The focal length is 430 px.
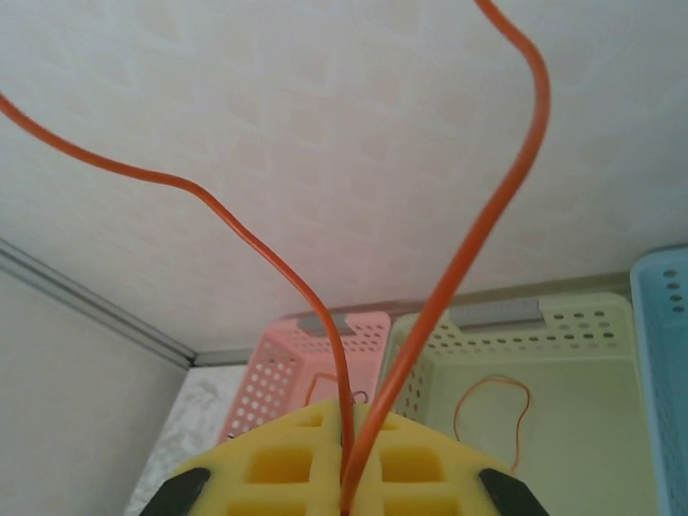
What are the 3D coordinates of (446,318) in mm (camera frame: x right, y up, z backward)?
(97, -54, -401)

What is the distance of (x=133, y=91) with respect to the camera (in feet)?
1.004

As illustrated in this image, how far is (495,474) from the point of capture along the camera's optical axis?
6.2 centimetres

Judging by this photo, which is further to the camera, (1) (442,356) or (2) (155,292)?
(2) (155,292)

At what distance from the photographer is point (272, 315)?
0.587 metres

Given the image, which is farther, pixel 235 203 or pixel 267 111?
pixel 235 203

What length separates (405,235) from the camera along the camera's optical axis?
0.377 meters

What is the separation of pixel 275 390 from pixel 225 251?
0.671 ft

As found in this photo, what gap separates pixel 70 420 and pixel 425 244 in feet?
2.133

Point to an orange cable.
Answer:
[473, 237]

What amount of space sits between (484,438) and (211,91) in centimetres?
37.0

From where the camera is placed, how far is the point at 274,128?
12.05 inches

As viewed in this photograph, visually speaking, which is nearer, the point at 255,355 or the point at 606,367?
the point at 606,367

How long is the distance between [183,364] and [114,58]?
2.167ft

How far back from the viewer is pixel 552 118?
25.5 cm

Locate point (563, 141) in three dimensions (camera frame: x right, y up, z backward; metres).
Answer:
(0.138, 0.076, -0.266)

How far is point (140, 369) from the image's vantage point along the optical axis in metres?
0.778

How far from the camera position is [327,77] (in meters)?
0.263
